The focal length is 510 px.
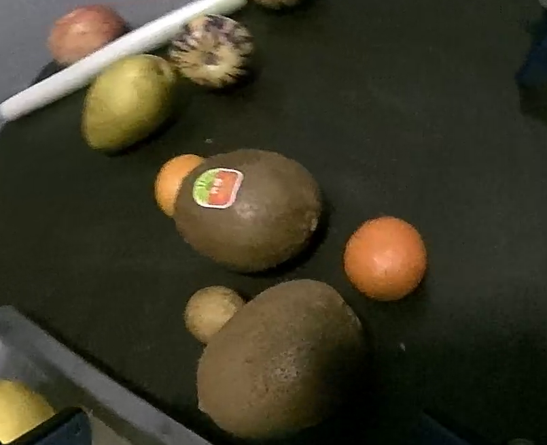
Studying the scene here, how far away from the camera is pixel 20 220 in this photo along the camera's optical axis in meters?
0.338

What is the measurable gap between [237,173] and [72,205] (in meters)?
0.165

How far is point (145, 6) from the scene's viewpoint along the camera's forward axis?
425mm

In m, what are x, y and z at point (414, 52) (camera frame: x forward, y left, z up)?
(0.296, -0.088, 0.108)

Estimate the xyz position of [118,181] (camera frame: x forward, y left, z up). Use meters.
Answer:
(0.317, 0.100, 0.028)

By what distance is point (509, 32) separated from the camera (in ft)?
0.924

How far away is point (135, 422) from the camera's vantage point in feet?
0.649

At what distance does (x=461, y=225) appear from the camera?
8.56 inches

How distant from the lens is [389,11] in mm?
330

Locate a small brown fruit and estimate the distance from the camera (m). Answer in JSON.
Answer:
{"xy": [212, 310], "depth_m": 0.208}

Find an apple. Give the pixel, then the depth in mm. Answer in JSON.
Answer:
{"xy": [85, 31], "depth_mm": 397}

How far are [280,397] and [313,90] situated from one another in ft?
0.659

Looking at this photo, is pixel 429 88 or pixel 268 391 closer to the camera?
pixel 268 391

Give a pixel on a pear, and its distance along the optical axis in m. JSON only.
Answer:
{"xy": [129, 101], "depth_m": 0.294}

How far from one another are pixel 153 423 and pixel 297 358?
7.7 cm

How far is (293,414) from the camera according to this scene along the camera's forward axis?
160 mm

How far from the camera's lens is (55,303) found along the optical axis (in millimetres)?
276

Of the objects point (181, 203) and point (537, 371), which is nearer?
point (537, 371)

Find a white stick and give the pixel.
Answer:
(126, 50)

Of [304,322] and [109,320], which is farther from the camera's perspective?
[109,320]

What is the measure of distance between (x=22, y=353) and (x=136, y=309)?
0.259 ft
